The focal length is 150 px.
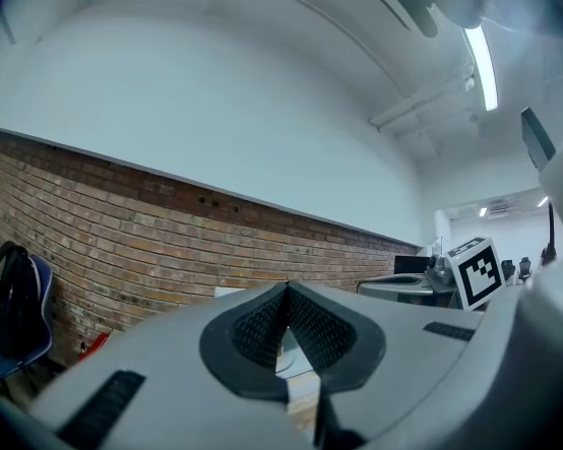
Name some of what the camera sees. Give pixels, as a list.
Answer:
- brick wall (138,237)

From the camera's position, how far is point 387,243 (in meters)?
1.715

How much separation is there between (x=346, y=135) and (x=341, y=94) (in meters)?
0.622

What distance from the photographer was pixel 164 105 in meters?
0.539

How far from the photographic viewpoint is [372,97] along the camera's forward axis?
4.757 ft

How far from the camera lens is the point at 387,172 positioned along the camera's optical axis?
1.624 m

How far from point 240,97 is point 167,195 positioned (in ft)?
2.400

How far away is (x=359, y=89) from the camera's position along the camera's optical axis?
1400mm

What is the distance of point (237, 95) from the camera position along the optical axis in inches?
29.05

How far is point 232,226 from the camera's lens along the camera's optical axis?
0.838 meters

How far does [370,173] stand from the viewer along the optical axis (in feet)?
4.540

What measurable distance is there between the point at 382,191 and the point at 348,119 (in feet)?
2.844

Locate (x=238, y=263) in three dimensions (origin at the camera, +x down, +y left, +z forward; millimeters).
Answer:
(220, 242, 842)

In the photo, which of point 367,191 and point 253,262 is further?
point 367,191

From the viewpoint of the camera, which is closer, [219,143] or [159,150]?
[159,150]

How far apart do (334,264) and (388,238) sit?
848mm

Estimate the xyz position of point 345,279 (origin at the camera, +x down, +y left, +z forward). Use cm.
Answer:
(48.9, -55.3, 126.8)

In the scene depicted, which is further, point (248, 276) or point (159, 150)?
point (248, 276)
